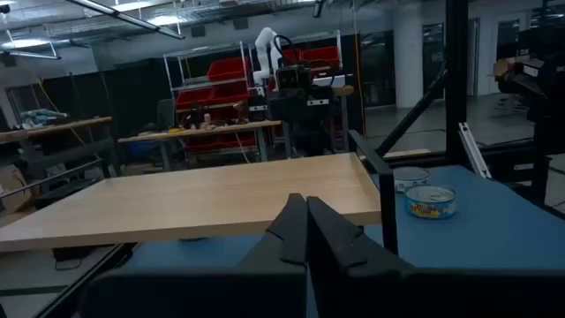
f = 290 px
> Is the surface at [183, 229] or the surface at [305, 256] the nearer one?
surface at [305, 256]
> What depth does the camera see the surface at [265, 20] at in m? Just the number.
4.5
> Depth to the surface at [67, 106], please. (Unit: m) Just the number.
4.0
